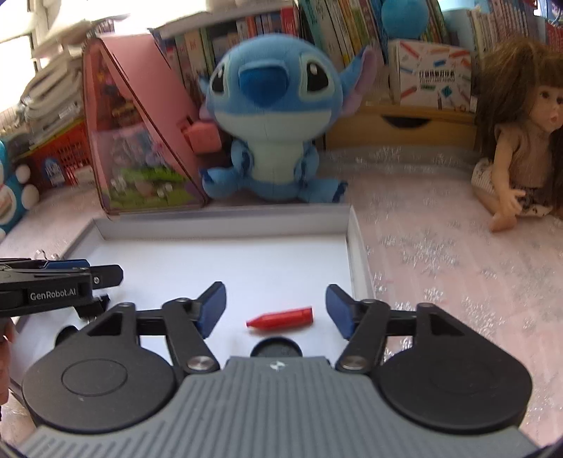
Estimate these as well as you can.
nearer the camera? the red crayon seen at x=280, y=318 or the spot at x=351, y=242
The red crayon seen at x=280, y=318.
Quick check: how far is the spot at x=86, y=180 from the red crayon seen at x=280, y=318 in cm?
Approx. 48.7 centimeters.
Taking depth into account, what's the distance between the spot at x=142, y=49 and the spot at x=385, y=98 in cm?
Approx. 33.5 centimeters.
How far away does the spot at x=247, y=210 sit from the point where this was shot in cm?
Approx. 24.6 centimeters.
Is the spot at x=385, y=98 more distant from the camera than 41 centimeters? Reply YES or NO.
NO.
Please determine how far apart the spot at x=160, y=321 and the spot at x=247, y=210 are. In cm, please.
Approx. 17.2 centimeters.
